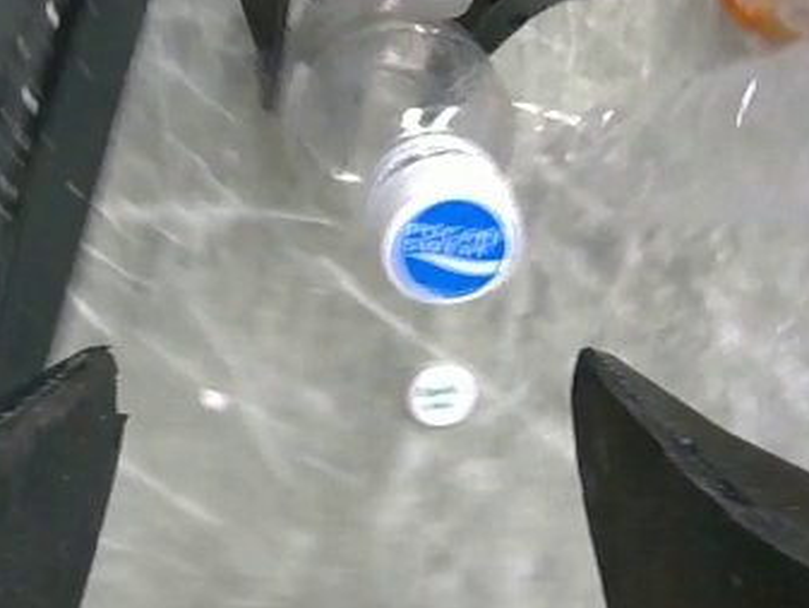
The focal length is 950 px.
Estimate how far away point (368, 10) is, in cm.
23.6
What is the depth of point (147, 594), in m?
0.433
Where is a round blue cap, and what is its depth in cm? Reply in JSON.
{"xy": [447, 243], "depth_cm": 20.0}
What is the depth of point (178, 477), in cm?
43.3
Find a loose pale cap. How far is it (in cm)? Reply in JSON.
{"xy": [435, 395], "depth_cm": 45.0}
